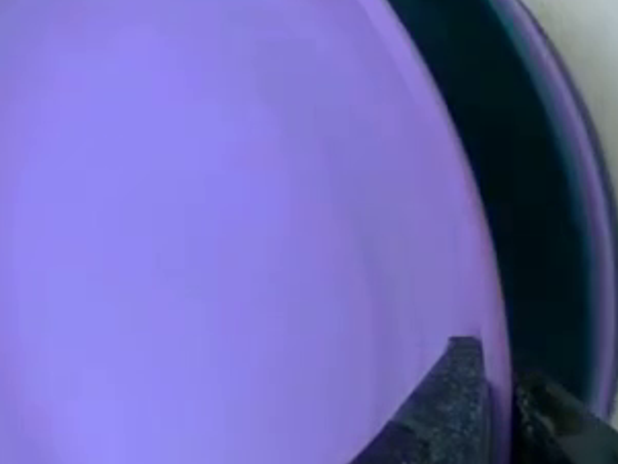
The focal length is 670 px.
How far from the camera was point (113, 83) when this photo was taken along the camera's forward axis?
16.1 centimetres

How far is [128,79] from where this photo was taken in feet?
0.519

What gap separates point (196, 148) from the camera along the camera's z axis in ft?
0.495

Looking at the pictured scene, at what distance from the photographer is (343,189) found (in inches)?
5.02

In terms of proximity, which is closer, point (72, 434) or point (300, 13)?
point (300, 13)

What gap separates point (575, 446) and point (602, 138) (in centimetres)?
10.0

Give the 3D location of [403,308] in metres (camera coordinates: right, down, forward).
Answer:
(0.018, 0.014, 0.121)

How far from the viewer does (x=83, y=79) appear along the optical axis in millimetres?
166

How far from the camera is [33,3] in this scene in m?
0.166

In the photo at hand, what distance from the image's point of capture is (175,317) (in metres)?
0.163

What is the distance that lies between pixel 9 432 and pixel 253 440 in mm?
81

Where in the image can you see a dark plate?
(549, 245)

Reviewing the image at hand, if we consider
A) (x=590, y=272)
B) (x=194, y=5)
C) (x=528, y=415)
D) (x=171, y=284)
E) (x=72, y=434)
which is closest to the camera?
(x=528, y=415)

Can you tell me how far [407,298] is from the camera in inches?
4.74

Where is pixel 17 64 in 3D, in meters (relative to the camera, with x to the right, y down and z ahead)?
(-0.069, -0.040, 0.175)

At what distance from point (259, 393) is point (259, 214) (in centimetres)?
4.0

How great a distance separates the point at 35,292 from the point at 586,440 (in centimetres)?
15.9

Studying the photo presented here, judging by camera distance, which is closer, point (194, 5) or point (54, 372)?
point (194, 5)
